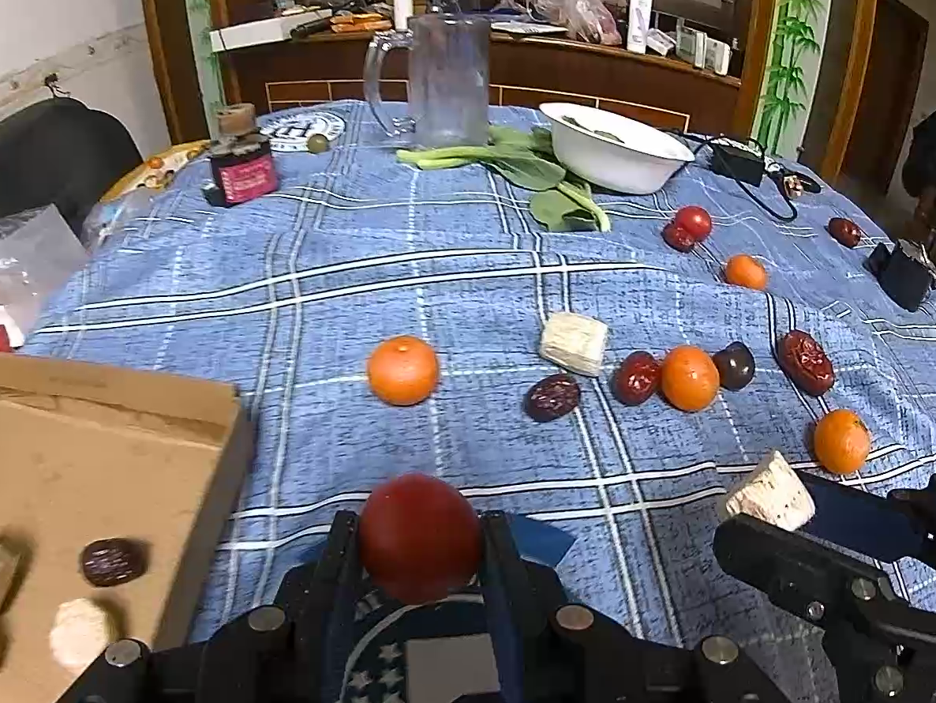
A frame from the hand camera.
### Which has the lower depth value, the cardboard box @ (51, 456) or the white bowl @ (617, 152)?
cardboard box

### Do you know how wide the red round fruit @ (420, 541) is? I need it in m.
0.028

